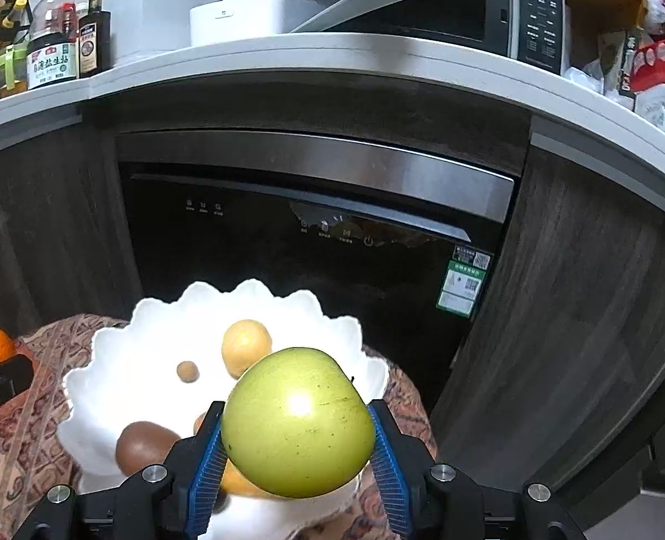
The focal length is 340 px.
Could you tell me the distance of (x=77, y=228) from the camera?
0.486 meters

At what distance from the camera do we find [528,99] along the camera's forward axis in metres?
0.241

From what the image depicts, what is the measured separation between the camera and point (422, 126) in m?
0.319

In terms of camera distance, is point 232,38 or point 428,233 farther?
point 232,38

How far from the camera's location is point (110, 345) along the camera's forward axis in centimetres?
27.9

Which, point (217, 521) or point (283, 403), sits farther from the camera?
point (217, 521)

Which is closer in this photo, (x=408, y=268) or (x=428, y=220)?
(x=428, y=220)

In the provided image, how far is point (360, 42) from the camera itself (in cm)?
27.1

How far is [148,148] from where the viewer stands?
1.483ft

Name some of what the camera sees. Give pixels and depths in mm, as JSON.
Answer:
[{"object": "plate", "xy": [161, 319], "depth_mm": 328}, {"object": "green apple", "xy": [298, 422], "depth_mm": 81}, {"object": "brown fruit", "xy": [141, 445], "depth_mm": 197}]

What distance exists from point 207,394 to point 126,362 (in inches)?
3.55

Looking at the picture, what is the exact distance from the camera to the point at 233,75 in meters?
0.355

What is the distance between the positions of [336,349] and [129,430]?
0.205 metres

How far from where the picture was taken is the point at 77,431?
0.192 meters

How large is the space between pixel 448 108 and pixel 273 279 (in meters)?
0.326

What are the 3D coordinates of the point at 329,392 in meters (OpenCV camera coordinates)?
(0.000, 0.033, 0.088)

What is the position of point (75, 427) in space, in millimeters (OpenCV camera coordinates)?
(-207, 121, 193)

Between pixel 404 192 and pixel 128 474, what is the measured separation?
0.372 m
